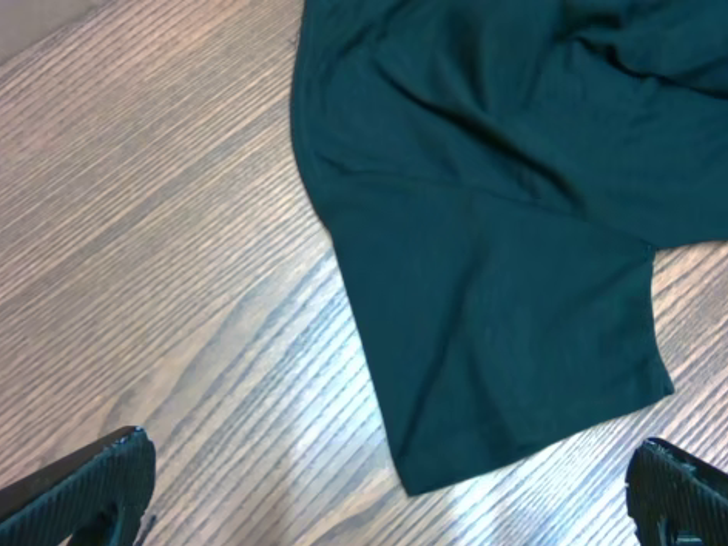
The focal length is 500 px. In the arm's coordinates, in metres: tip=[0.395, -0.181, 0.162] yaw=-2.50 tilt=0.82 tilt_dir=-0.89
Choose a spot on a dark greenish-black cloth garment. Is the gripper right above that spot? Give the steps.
Dark greenish-black cloth garment: pixel (542, 138)
Spot straight below the gripper: (404, 464)
Gap right in the picture ≈ 0.086 m
Gap up in the picture ≈ 0.194 m
Picture right, in the arm's axes = (cos(yaw), sin(yaw)) = (cos(-2.50), sin(-2.50)) = (-0.801, -0.598)
Picture up, in the arm's axes = (-sin(yaw), cos(yaw)) = (0.598, -0.801)
Move = gap right × picture right + gap up × picture up = 0.086 × (-0.801, -0.598) + 0.194 × (0.598, -0.801) = (0.047, -0.207) m
Target = tip + move = (0.395, -0.181) + (0.047, -0.207) = (0.442, -0.388) m
Length of the move = √(0.047² + (-0.207)²) = 0.212 m
Lined up (within 0.02 m)? 0.212 ≥ 0.02, so no
